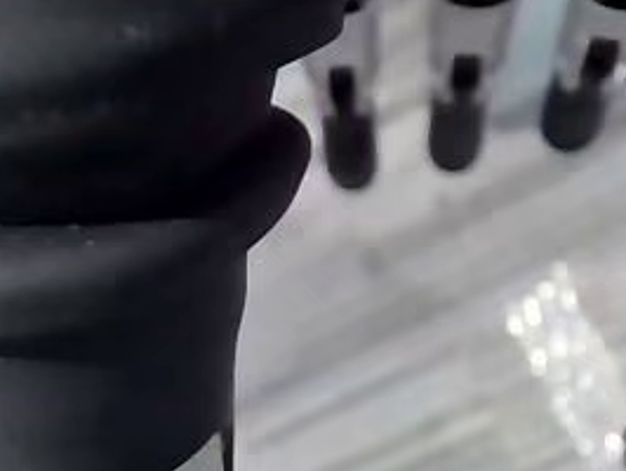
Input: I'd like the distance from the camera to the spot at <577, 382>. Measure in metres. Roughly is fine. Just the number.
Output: 0.54
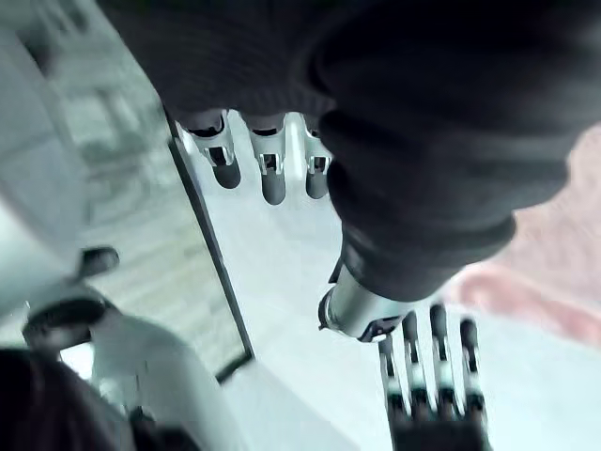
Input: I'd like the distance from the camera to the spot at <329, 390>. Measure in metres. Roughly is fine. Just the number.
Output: 0.82
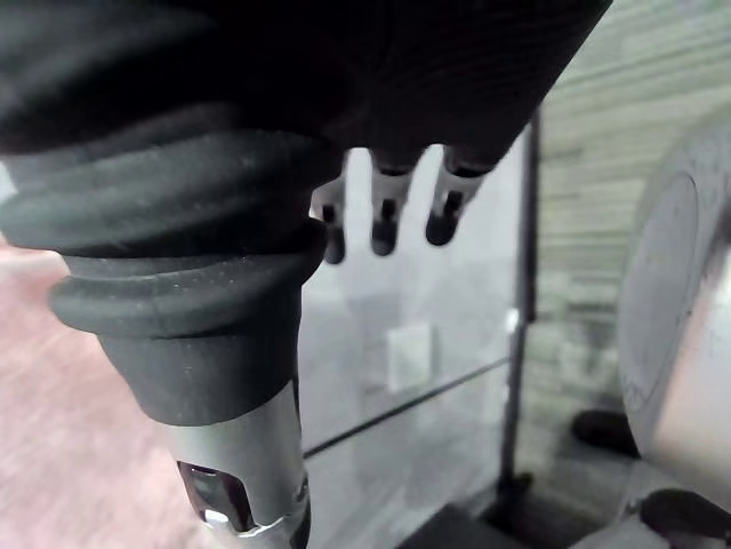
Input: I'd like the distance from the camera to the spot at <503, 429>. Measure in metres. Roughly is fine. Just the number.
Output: 0.74
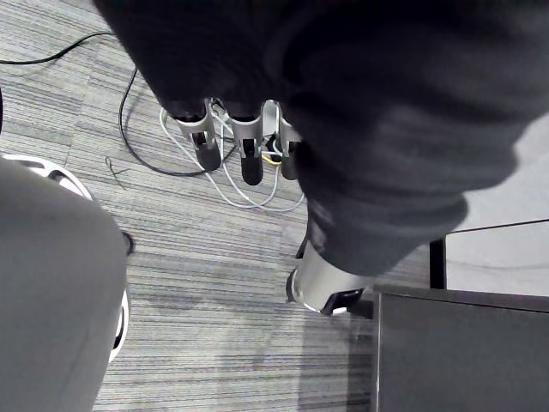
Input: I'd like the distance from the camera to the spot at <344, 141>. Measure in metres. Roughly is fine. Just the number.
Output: 0.05
